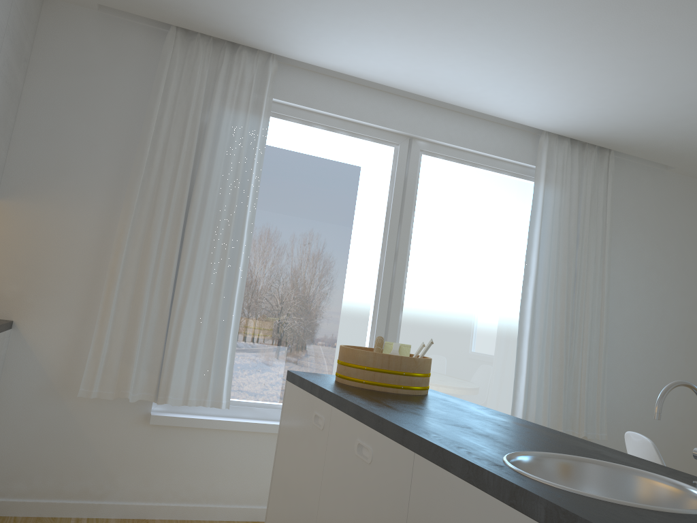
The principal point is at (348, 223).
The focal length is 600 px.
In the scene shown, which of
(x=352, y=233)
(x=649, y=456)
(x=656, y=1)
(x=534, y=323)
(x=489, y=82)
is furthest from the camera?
(x=534, y=323)

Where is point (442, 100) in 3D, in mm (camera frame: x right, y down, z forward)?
(626, -817, 4003)

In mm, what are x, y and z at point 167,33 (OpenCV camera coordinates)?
(-1038, -1089, 3460)

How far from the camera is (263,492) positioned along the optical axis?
346 cm

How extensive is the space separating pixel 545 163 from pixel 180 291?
2664 millimetres

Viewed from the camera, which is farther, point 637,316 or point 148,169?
point 637,316

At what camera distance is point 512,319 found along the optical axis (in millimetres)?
4266

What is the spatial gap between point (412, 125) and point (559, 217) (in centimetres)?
126

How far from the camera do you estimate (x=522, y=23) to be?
9.52ft

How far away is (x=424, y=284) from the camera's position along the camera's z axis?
405 centimetres

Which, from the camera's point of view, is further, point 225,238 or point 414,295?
point 414,295

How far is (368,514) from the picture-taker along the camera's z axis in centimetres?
158

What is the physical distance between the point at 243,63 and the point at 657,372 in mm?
3757

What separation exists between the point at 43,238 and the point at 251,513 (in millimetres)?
1905

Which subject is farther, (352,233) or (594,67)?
(352,233)

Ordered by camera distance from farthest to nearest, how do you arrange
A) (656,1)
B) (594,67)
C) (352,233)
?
(352,233), (594,67), (656,1)

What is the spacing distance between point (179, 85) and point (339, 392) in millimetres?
2204

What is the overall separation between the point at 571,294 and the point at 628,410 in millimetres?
1031

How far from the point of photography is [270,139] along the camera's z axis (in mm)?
3780

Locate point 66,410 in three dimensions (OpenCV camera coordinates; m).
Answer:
(-1.47, 0.98, 3.15)

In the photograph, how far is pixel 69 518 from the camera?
3.09m

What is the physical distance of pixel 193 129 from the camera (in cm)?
346

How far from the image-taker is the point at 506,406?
4.18m
